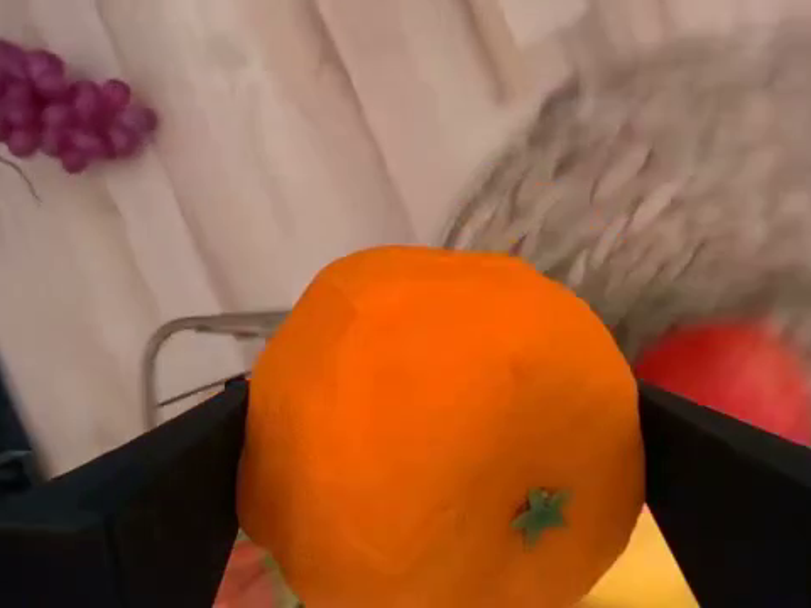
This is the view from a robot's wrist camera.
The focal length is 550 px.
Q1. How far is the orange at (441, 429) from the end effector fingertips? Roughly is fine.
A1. About 4 cm straight-line.

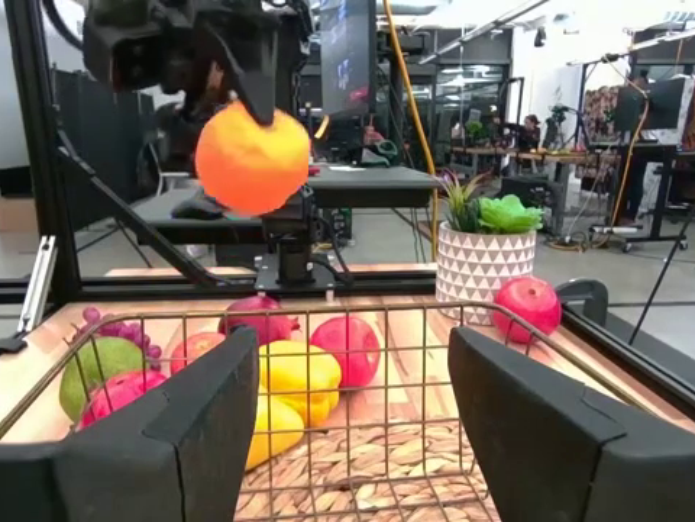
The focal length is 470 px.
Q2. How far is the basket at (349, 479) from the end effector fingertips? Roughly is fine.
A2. About 27 cm straight-line.

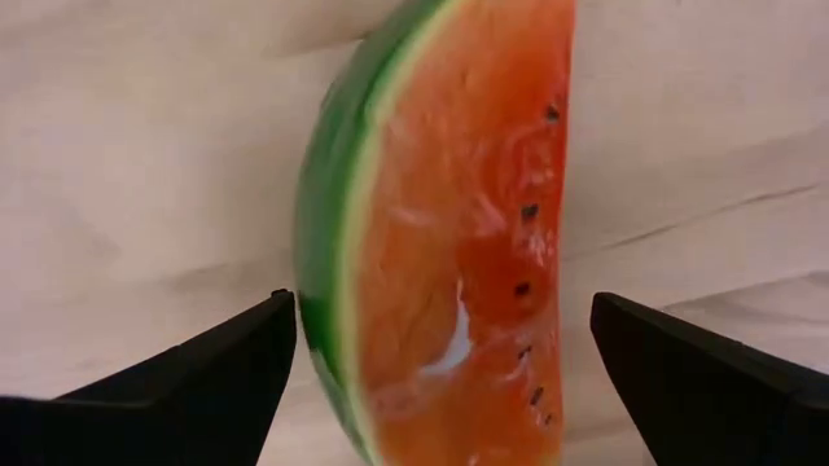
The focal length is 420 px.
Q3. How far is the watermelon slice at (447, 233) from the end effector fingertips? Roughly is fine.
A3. About 4 cm straight-line.

